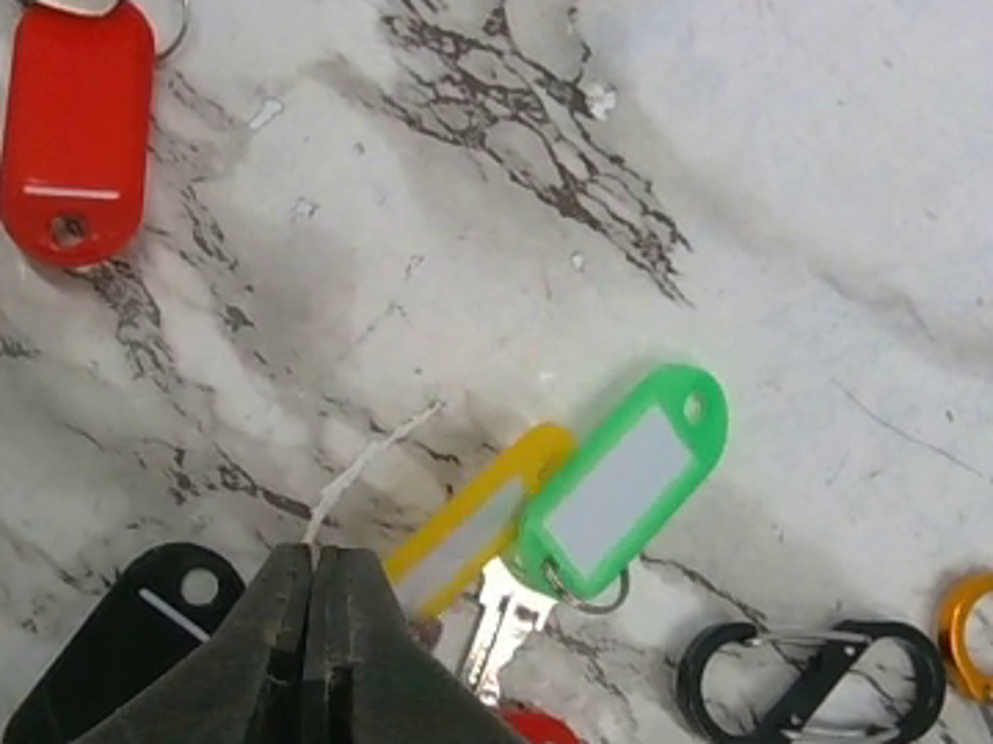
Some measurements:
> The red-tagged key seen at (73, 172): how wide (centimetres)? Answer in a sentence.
The physical width of the red-tagged key seen at (73, 172) comes out to 2.1 centimeters.
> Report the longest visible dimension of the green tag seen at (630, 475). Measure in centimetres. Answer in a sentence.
The estimated length of the green tag seen at (630, 475) is 4.8 centimeters.
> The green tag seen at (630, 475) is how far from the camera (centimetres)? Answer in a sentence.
The photo places the green tag seen at (630, 475) at a depth of 18.4 centimeters.
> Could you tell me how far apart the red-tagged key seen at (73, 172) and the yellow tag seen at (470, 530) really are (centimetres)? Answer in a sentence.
The estimated distance from the yellow tag seen at (470, 530) to the red-tagged key seen at (73, 172) is 8.6 centimeters.
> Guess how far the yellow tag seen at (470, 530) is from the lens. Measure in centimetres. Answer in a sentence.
The yellow tag seen at (470, 530) lies at roughly 18.3 centimeters from the camera.
